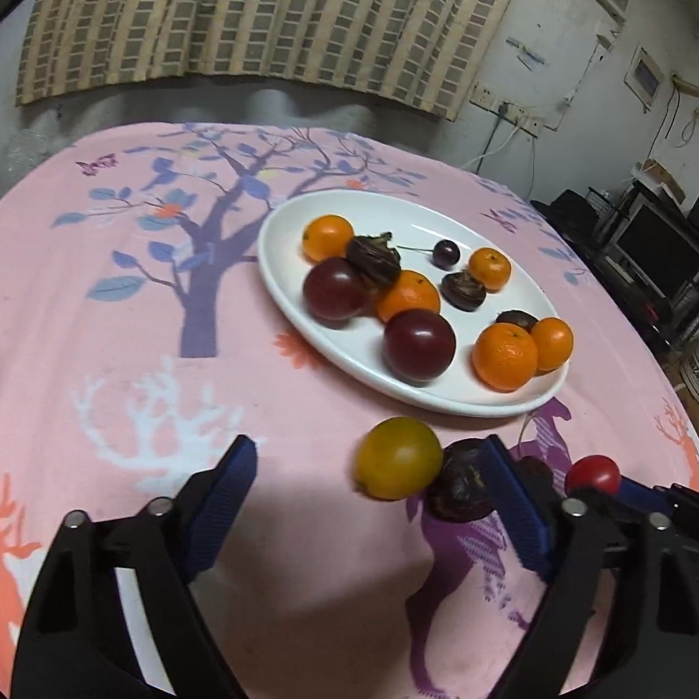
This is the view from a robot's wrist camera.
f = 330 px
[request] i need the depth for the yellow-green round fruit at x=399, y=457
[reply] 13.7cm
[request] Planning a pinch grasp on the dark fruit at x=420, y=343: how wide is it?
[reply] 4.1cm
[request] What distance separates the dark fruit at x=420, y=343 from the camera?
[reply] 17.3cm
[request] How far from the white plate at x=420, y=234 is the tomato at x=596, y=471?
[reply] 27.6cm
